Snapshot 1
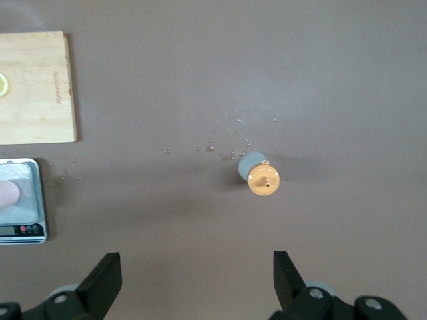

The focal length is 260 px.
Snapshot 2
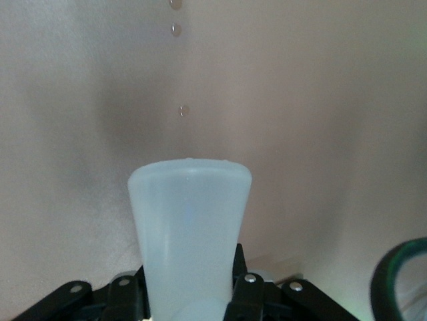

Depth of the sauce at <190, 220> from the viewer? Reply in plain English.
The camera is separated from the sauce at <190, 220> by 4.5 inches.
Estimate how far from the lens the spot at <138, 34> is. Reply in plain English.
The photo places the spot at <138, 34> at a depth of 8.5 inches.
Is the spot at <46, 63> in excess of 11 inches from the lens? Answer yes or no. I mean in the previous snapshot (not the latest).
yes
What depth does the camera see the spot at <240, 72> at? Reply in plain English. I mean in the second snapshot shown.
The spot at <240, 72> has a depth from the camera of 10.5 inches.
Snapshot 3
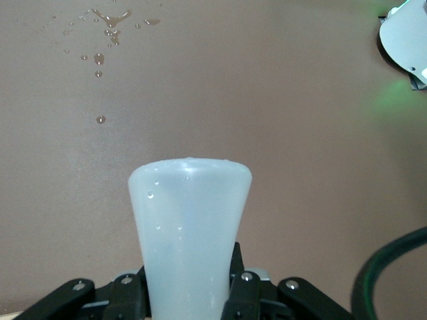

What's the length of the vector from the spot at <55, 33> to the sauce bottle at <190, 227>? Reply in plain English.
The real-world distance between the spot at <55, 33> and the sauce bottle at <190, 227> is approximately 15.4 inches.
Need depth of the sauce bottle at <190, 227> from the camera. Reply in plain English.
In this image, the depth of the sauce bottle at <190, 227> is roughly 4.5 inches.
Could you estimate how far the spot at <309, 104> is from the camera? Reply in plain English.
The range from the camera to the spot at <309, 104> is 16.7 inches.
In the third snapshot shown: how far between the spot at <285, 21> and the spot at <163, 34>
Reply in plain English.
Straight-line distance, the spot at <285, 21> to the spot at <163, 34>: 9.2 inches.
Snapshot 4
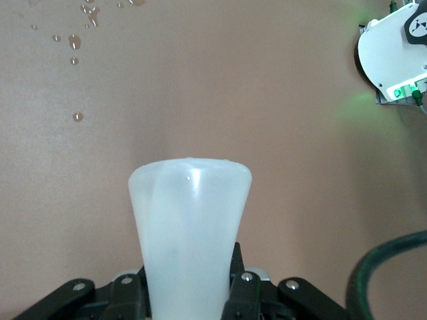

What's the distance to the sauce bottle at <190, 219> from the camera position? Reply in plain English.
The sauce bottle at <190, 219> has a depth from the camera of 4.5 inches.
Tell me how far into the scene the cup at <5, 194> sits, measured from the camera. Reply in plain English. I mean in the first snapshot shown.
The distance between the lens and the cup at <5, 194> is 21.1 inches.
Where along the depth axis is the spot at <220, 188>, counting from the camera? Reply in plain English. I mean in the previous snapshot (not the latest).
The spot at <220, 188> sits 4.7 inches from the camera.
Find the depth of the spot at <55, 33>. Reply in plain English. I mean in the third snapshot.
The estimated depth of the spot at <55, 33> from the camera is 14.3 inches.
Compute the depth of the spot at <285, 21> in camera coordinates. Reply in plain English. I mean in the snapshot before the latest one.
The depth of the spot at <285, 21> is 18.9 inches.
